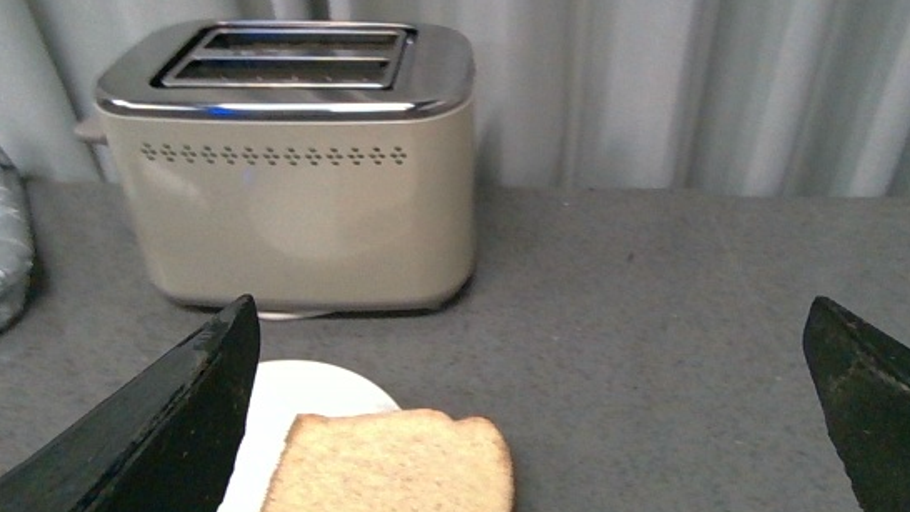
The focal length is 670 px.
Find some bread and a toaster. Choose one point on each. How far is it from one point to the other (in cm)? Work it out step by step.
Bread: pixel (414, 482), depth ≈ 35.1 cm
Toaster: pixel (294, 155), depth ≈ 41.7 cm
Difference in the image plane ≈ 19.2 cm
Depth difference = 41.7 - 35.1 = 6.6 cm
Total distance = √(difference in the image plane² + depth difference²) = √(19.2² + 6.6²) = 20.3 cm
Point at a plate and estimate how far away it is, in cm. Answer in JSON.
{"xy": [290, 389], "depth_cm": 43.2}
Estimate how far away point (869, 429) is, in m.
0.085
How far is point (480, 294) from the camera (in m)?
0.523
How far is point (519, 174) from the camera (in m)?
0.668
